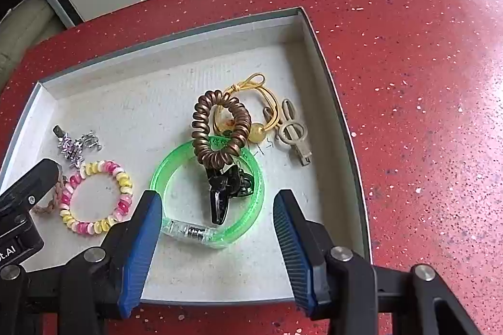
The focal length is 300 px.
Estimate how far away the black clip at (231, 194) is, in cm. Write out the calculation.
True size ≈ 2.6 cm
Endpoints: (210, 197), (253, 192)
Size in pixels = √((253 - 210)² + (197 - 192)²) = 43 px
Distance = focal length × true size / size in pixels = 300 × 2.6 / 43 = 18.1 cm
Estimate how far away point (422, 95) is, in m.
0.184
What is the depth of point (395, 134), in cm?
17.7
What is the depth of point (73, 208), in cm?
21.8
